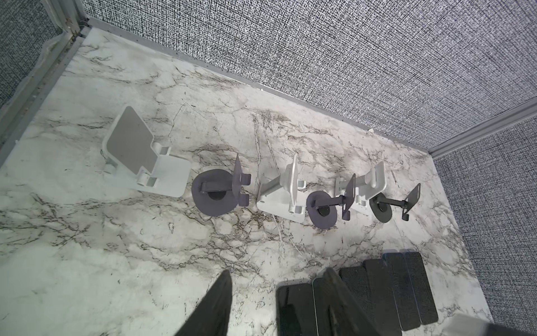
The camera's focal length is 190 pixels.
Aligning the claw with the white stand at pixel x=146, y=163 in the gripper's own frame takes 18.1 centimetres left and 2.0 centimetres down.
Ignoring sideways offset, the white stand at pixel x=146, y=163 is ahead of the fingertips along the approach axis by 18.4 centimetres.
